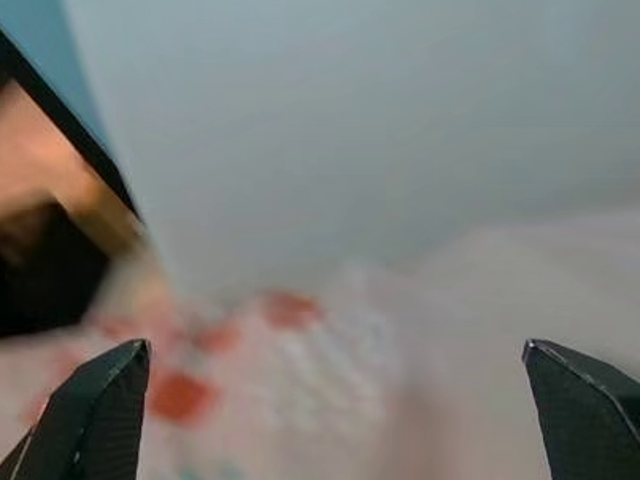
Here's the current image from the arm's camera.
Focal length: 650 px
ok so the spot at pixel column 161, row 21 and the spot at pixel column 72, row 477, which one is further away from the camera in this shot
The spot at pixel column 161, row 21.
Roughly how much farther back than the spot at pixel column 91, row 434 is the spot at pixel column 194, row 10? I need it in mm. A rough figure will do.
253 mm.
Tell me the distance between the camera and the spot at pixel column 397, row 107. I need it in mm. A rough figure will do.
318 mm.
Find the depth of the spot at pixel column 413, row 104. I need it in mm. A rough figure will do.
315 mm.
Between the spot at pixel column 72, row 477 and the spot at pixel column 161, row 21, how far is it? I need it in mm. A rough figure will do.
307 mm.
